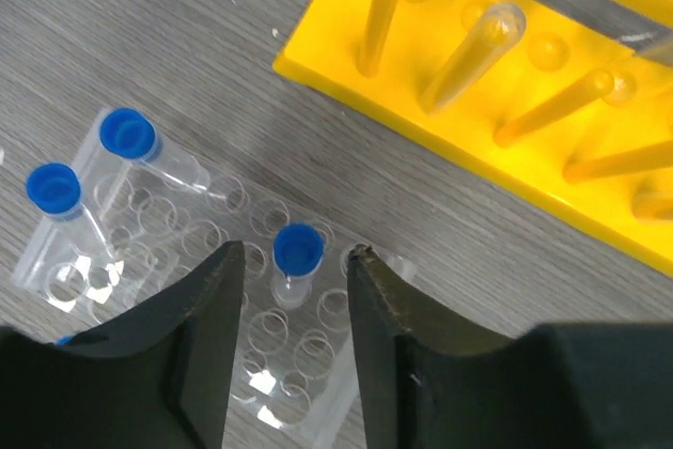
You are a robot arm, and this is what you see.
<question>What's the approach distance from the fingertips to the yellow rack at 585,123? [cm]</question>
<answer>about 6.3 cm</answer>
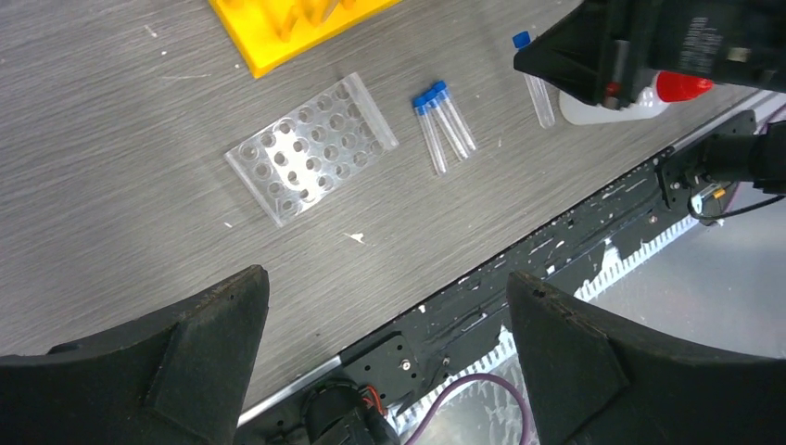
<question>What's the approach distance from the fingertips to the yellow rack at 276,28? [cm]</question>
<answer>about 26.1 cm</answer>
